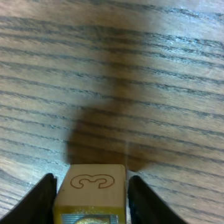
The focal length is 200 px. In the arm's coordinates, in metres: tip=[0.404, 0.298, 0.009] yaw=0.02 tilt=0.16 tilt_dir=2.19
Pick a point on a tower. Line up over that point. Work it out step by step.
Tower: pixel (90, 187)
Spot straight below the gripper: (97, 185)
Offset right in the image ≈ -0.002 m
Offset up in the image ≈ 0.005 m
Image right, in the arm's axes = (cos(yaw), sin(yaw)) = (cos(0.02), sin(0.02)) = (1.000, 0.020)
Image up, in the arm's axes = (-sin(yaw), cos(yaw)) = (-0.020, 1.000)
Move = offset right * image right + offset up * image up = -0.002 * (1.000, 0.020) + 0.005 * (-0.020, 1.000) = (-0.002, 0.005) m
Goal = tip + move = (0.404, 0.298) + (-0.002, 0.005) = (0.402, 0.303) m
Distance to move = sqrt((-0.002)^2 + 0.005^2) = 0.005 m
Already lined up (within 0.02 m)? 0.005 < 0.02, so yes
